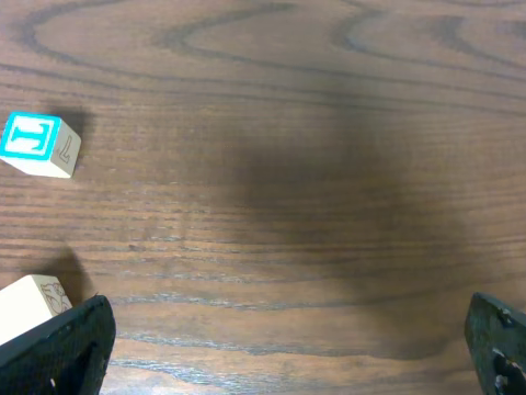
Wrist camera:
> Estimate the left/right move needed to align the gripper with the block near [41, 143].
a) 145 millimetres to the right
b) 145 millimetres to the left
b
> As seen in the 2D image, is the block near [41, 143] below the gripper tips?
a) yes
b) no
b
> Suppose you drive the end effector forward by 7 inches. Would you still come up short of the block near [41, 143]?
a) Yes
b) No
b
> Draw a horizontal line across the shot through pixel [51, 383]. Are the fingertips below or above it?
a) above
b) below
a
